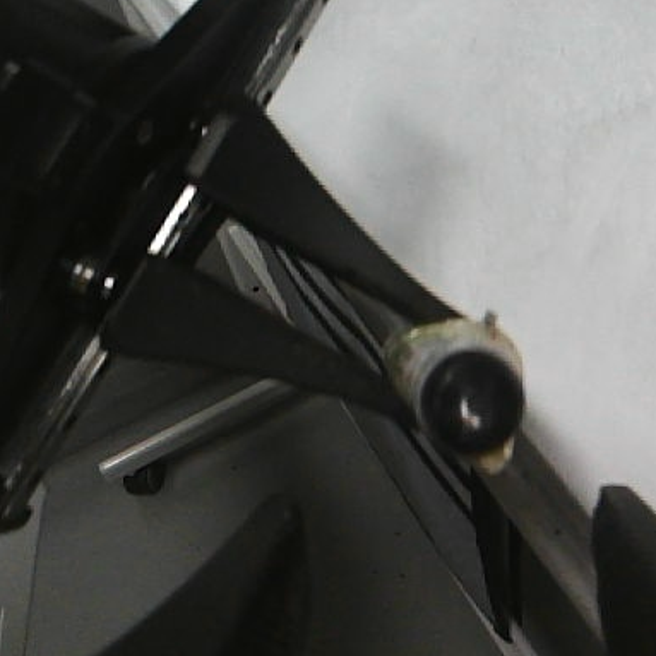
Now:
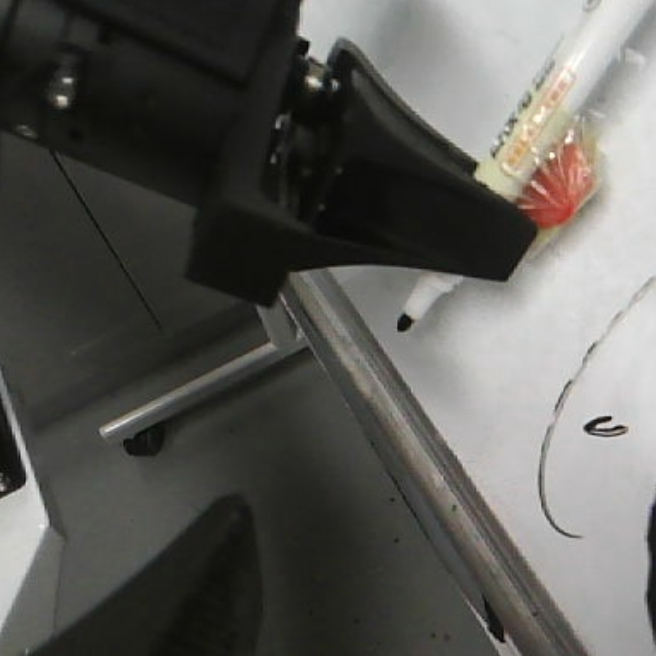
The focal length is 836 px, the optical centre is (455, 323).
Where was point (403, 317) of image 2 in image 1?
hidden
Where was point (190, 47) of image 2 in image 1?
moved
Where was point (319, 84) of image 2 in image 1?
moved
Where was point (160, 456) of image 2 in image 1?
[160, 494]
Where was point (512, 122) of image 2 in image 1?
moved
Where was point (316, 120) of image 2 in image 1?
moved
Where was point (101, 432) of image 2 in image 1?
[101, 468]
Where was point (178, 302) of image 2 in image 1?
hidden
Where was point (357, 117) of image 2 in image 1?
moved
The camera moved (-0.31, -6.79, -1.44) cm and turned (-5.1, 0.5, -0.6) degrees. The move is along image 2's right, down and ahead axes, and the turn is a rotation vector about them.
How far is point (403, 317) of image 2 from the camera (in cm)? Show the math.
Same point in image 1: hidden, so can't triangulate
Estimated depth: about 32.0 cm
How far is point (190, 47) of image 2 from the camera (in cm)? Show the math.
Same point in image 1: it moved, so can't triangulate
Estimated depth: about 19.7 cm
